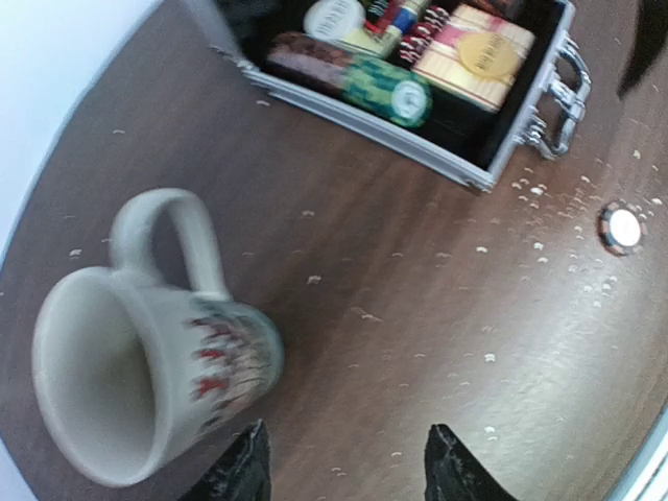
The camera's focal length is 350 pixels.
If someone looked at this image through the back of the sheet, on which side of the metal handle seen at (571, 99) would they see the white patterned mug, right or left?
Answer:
right
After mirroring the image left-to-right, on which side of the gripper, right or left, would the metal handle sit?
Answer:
left
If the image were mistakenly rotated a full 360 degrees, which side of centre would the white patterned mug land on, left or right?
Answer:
left
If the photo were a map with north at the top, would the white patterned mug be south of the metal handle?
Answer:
yes
